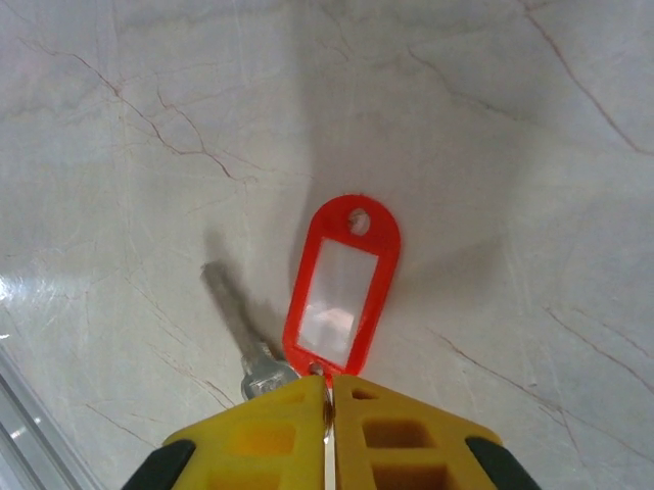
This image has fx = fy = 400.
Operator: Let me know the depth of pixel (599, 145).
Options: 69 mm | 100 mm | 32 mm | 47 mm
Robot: 69 mm
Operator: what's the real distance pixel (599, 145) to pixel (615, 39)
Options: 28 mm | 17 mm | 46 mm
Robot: 17 mm
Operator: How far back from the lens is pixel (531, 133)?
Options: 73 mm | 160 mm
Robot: 73 mm
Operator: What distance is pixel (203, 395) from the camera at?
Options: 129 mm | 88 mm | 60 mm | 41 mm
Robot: 129 mm
